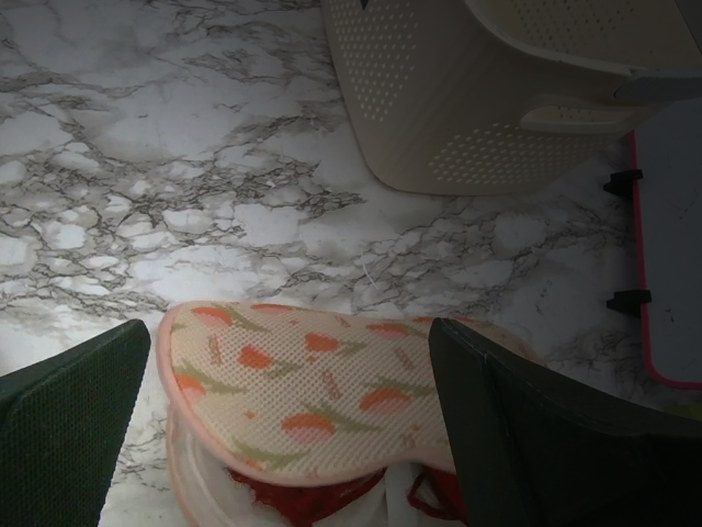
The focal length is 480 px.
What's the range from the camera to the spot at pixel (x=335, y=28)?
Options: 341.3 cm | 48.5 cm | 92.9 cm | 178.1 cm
48.5 cm
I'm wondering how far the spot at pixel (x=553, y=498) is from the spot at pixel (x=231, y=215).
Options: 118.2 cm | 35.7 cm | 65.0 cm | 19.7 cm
35.7 cm
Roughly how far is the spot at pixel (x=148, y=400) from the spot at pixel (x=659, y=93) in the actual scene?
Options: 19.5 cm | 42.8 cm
42.8 cm
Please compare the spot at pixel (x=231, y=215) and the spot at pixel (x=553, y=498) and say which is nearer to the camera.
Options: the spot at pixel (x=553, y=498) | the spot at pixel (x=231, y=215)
the spot at pixel (x=553, y=498)
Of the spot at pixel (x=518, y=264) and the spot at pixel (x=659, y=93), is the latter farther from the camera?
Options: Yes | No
No
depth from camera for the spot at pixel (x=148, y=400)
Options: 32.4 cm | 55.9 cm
32.4 cm
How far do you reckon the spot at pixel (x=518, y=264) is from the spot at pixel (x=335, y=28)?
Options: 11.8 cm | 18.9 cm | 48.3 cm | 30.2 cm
30.2 cm
